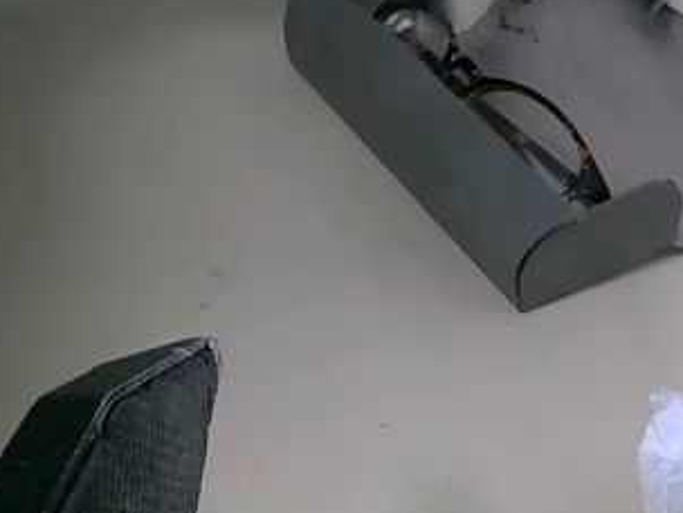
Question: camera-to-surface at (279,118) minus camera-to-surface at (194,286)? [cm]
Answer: 6.7 cm.

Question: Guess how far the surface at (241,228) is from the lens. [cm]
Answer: 26.5 cm.

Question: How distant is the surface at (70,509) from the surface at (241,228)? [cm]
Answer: 20.1 cm.

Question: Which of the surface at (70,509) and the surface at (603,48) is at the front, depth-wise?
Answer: The surface at (70,509).

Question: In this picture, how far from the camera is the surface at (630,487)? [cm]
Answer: 19.5 cm.

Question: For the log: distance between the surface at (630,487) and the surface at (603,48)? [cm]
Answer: 17.4 cm.

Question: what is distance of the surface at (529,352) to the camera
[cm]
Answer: 22.9 cm.

